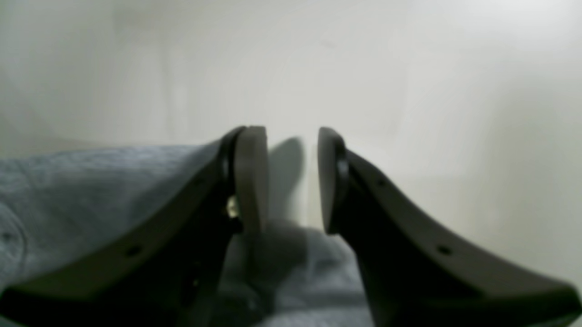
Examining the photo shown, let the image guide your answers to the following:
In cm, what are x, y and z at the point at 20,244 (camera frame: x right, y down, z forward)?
(-14.9, 4.4, 13.3)

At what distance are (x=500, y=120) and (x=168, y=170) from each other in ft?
0.563

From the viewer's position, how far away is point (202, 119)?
13.2 cm

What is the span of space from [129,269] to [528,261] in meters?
0.198

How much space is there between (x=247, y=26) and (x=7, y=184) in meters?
0.153

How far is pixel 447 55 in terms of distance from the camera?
11.6cm

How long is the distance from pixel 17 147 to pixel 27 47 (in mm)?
57

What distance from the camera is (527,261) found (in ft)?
0.471

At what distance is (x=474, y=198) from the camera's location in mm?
134

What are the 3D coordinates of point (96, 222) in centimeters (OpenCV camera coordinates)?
(-10.4, 3.1, 13.1)

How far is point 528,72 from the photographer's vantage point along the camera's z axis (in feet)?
0.382

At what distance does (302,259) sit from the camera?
5.32 inches

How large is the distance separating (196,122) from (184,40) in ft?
0.133

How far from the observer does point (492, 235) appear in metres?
0.139

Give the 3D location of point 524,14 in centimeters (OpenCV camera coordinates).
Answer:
(10.4, -6.7, 11.0)

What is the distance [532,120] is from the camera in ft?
0.400

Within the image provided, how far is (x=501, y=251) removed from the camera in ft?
0.467

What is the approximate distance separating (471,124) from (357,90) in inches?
2.35
